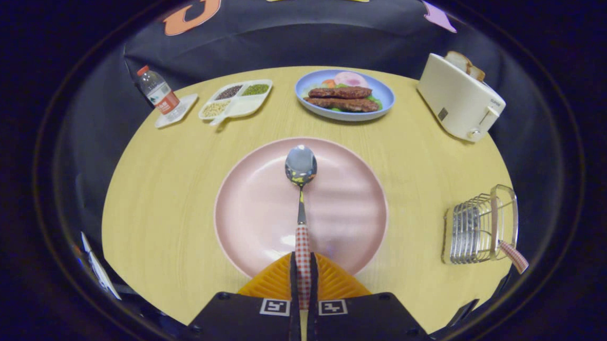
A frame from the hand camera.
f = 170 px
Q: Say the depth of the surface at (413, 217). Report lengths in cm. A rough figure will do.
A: About 18 centimeters.
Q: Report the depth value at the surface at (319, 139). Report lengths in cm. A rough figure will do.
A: About 22 centimeters.
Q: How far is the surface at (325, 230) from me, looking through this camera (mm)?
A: About 178 millimeters.
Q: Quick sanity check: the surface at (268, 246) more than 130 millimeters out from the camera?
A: Yes.
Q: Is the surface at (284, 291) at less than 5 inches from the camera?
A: Yes.
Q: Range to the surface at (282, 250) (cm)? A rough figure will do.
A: About 17 centimeters.
